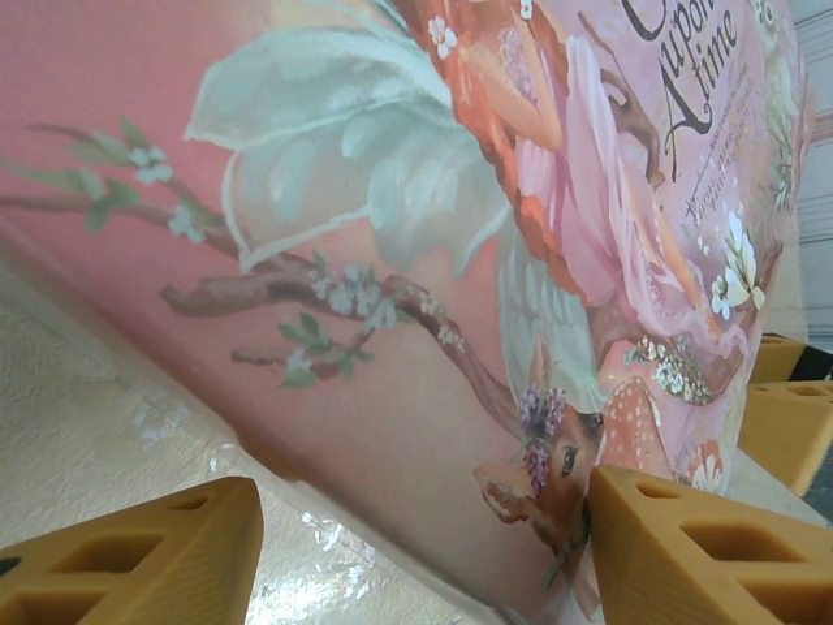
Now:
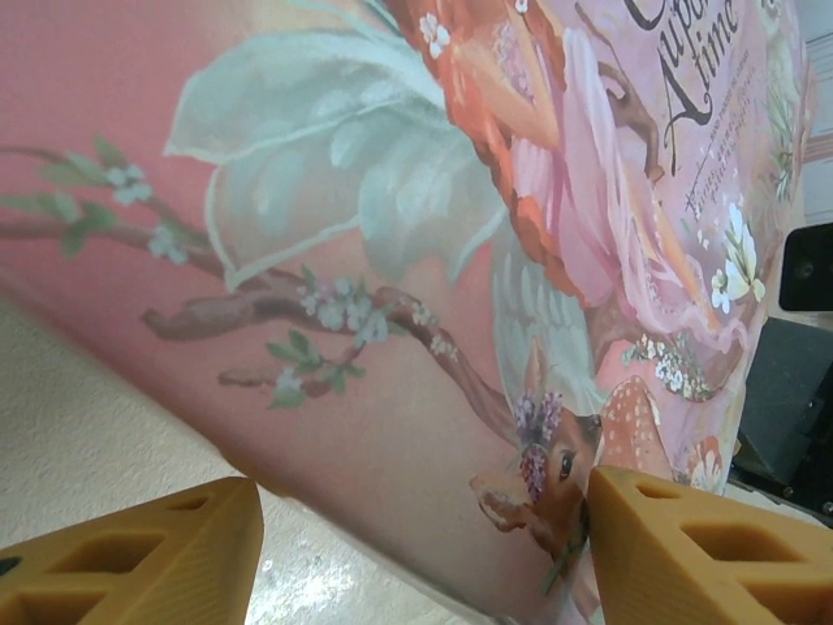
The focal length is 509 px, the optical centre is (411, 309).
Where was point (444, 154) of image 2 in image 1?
moved
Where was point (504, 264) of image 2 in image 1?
moved
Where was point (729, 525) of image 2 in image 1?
on the gripper
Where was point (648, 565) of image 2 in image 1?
on the gripper
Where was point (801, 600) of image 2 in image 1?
on the gripper
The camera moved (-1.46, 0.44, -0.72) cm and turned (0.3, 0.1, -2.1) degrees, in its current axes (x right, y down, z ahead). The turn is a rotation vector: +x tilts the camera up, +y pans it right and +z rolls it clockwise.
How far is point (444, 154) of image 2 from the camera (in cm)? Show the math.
Same point in image 1: it moved, so can't triangulate
Depth by eye ~ 6.9 cm
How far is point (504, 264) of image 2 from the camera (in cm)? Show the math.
Same point in image 1: it moved, so can't triangulate
Depth by eye ~ 7.6 cm
